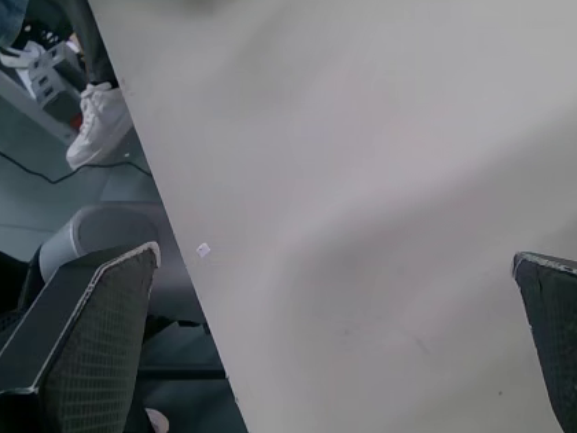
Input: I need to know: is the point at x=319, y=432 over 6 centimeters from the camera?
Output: yes
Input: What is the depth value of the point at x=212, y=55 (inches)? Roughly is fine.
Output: 8 inches
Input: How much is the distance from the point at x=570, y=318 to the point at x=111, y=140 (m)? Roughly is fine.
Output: 1.07 meters
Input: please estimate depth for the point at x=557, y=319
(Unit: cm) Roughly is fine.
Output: 9 centimeters
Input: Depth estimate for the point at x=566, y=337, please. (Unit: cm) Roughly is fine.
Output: 8 centimeters
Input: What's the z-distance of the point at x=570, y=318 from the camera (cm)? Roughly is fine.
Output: 8 centimeters
